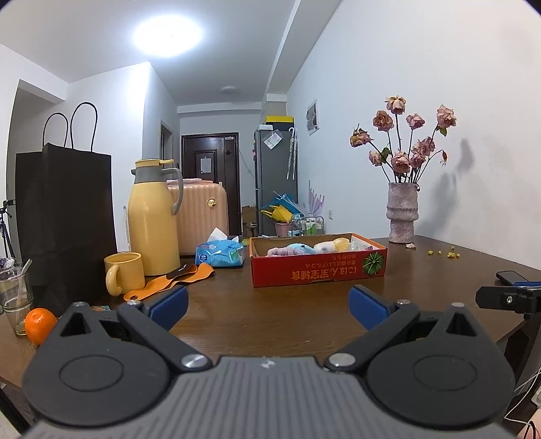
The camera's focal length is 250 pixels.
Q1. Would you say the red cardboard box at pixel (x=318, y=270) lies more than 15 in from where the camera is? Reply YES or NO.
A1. YES.

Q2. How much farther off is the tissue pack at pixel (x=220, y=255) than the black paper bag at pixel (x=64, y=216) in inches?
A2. 12.9 in.

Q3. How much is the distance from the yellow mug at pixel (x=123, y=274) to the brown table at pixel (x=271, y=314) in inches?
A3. 12.7 in.

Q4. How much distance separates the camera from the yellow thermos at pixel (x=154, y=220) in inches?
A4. 23.4 in.

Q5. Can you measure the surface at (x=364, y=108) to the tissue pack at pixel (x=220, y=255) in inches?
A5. 54.5 in.

